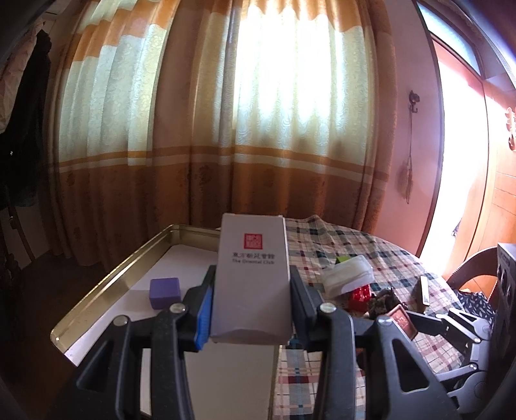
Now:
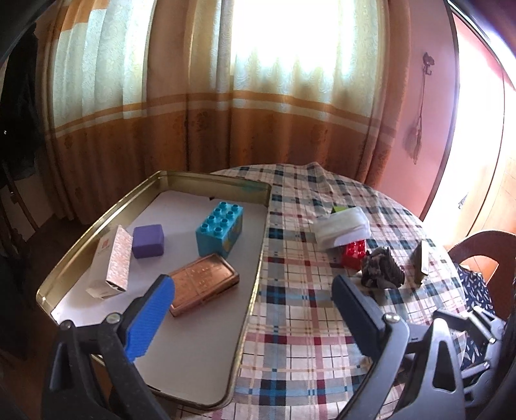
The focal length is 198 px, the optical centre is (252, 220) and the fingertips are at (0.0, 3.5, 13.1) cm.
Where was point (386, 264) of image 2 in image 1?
[391, 303]
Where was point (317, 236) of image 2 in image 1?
[325, 286]
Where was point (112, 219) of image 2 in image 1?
[128, 269]
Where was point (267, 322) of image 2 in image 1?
[288, 366]
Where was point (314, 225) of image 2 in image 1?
[321, 276]
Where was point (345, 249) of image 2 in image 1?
[352, 295]
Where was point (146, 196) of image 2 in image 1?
[158, 249]
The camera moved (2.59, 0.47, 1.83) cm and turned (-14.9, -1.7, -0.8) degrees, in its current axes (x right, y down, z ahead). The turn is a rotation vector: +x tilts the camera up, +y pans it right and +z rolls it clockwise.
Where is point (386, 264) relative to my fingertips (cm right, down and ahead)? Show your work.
In image 1: (391, 303)
Lens distortion: too large to triangulate
Depth by eye ≈ 18.2 cm
Right of the camera ≈ 15.2 cm
Down from the camera ≈ 4.9 cm
Offset = (right, down, depth) − fingertips = (15.2, 4.9, 18.2) − (0.0, 3.5, 13.1) = (15.2, 1.4, 5.1) cm
Would the fingertips close on that exact spot? no
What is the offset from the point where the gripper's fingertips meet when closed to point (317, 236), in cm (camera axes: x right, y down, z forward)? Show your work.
In image 1: (325, 286)
Lens distortion: too large to triangulate
Depth by eye ≈ 25.9 cm
Right of the camera ≈ 8.9 cm
Down from the camera ≈ 2.1 cm
Offset = (right, down, depth) − fingertips = (8.9, 2.1, 25.9) − (0.0, 3.5, 13.1) = (8.9, -1.4, 12.8) cm
Would the fingertips close on that exact spot? no
